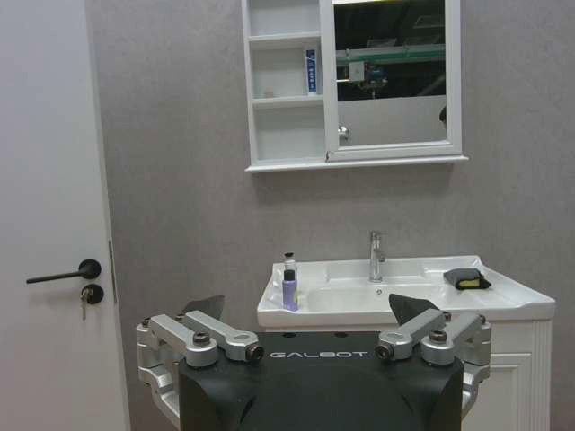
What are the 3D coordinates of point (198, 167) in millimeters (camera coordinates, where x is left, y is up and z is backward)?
(365, 210, -1406)

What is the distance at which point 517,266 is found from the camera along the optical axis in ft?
4.479

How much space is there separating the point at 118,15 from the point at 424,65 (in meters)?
1.164

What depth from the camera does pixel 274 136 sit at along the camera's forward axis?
1372mm

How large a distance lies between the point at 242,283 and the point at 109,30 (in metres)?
1.121

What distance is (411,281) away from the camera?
1310 millimetres

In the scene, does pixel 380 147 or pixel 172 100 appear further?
pixel 172 100

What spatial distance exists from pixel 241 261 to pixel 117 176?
614 mm

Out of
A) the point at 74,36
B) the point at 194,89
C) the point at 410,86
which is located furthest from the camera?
the point at 194,89

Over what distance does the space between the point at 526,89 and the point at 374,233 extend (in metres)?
0.771

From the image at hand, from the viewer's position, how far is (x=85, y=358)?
0.883 m

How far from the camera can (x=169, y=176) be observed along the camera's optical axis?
4.648 feet

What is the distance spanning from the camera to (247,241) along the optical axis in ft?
4.680

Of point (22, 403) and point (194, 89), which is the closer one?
point (22, 403)

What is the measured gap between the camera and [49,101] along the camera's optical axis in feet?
2.692

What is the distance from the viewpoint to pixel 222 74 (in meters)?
1.350

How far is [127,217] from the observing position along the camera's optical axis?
144.9 centimetres

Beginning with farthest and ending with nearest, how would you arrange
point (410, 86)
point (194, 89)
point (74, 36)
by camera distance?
point (194, 89), point (410, 86), point (74, 36)

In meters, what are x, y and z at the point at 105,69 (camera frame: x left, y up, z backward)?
(0.725, 0.592, -1.372)

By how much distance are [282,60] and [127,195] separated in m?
0.820

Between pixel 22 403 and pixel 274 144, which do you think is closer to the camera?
pixel 22 403

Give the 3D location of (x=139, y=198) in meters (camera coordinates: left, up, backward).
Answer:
(0.613, 0.086, -1.436)

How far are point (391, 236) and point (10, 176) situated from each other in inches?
47.65
